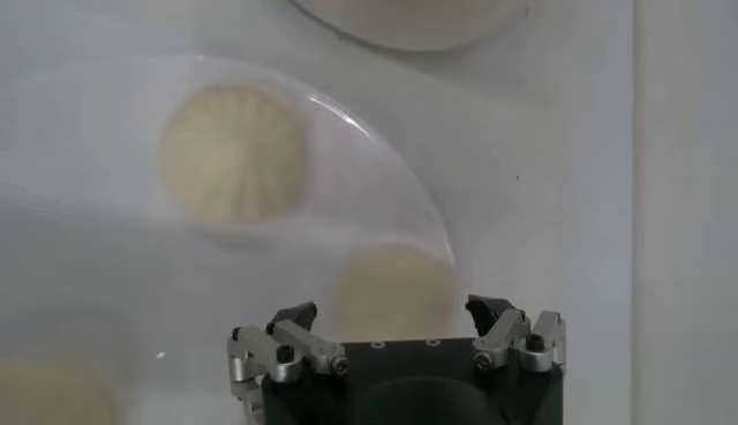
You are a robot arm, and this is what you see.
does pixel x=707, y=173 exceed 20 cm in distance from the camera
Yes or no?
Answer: yes
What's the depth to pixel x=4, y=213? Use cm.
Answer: 19.7 cm
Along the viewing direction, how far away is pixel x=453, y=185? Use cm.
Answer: 31.3 cm
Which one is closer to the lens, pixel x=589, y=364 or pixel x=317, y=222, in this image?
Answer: pixel x=317, y=222
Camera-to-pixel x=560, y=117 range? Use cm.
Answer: 36.6 cm
